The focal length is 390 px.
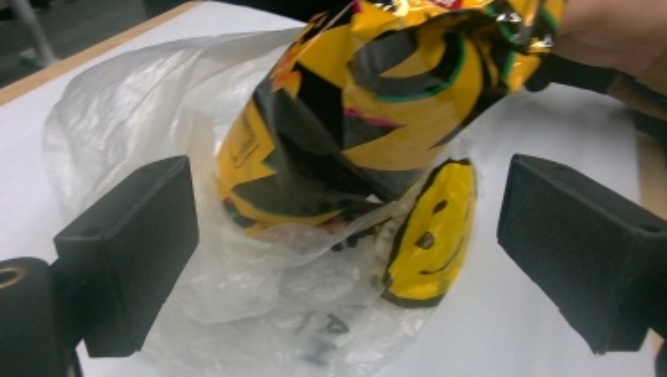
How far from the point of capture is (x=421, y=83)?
134 millimetres

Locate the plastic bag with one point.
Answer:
[148,108]

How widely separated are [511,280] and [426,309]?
61mm

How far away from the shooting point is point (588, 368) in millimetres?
209

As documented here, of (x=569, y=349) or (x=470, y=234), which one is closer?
(x=569, y=349)

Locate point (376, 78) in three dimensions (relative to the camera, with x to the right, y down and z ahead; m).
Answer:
(0.015, -0.038, 0.134)

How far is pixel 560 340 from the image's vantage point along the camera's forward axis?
0.720 ft

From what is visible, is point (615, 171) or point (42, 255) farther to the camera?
point (615, 171)

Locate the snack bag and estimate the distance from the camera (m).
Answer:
(382, 88), 0.136 m

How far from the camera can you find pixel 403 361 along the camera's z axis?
0.675 ft

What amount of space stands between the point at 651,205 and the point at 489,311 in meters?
0.18

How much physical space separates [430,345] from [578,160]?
0.717 ft

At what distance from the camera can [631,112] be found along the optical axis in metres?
0.38

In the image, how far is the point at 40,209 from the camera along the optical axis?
259mm

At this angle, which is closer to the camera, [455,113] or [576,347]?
[455,113]

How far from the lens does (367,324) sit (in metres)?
0.22

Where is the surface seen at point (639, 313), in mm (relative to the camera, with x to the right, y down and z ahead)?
(55, 22, 71)

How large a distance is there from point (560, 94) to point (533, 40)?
31.6 centimetres

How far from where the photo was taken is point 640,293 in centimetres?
6.9
